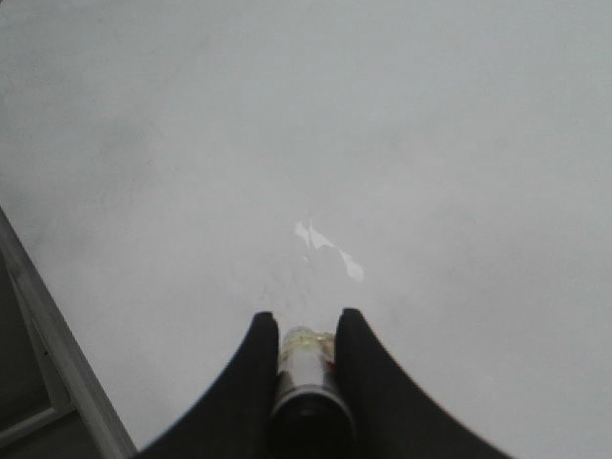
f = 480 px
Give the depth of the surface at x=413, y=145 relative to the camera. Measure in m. 0.242 m
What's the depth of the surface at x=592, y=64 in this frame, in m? 0.209 m
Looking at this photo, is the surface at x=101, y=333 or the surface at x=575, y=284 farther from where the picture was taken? The surface at x=101, y=333
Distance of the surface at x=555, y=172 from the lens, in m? 0.203 m
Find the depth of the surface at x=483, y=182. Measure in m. 0.218 m
